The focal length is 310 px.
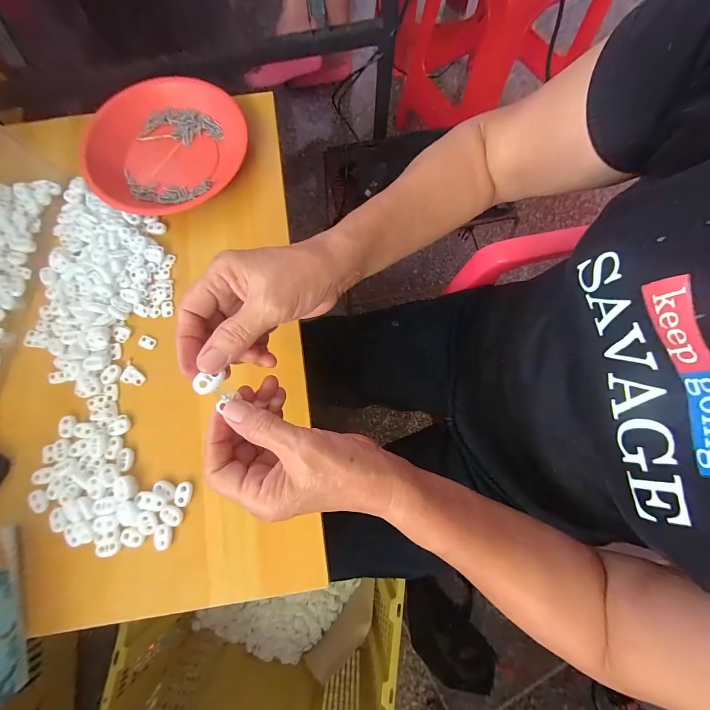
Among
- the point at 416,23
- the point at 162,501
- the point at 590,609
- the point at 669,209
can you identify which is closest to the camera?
the point at 669,209

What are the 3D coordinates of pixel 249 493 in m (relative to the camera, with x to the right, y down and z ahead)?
(-0.068, 0.089, 0.196)

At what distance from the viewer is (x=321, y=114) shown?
1080 millimetres

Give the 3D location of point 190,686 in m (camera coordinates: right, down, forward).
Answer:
(-0.308, 0.620, 0.573)

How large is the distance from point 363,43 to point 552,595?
0.794 metres

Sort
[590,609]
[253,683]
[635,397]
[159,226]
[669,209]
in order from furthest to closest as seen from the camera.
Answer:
[253,683]
[159,226]
[590,609]
[635,397]
[669,209]

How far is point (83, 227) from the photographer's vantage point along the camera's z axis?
1.180 ft

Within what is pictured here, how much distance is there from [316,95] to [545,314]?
1.202m

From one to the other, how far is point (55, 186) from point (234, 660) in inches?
34.78

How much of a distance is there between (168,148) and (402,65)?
3.197ft

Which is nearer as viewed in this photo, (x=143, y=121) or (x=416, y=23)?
(x=143, y=121)

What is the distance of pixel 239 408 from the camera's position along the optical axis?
0.211 metres

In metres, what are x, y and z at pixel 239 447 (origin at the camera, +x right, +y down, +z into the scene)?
(-0.083, 0.067, 0.221)

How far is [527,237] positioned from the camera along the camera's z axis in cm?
40.7

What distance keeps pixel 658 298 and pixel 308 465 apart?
0.226 metres

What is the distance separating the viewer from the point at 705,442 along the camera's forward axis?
0.528ft

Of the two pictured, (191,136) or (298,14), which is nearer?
(191,136)

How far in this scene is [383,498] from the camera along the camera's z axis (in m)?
0.205

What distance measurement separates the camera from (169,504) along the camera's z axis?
0.979ft

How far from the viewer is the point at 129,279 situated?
0.347 meters

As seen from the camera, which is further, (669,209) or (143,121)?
(143,121)

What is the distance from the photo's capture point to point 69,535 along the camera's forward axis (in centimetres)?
28.9

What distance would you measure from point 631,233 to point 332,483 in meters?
0.242
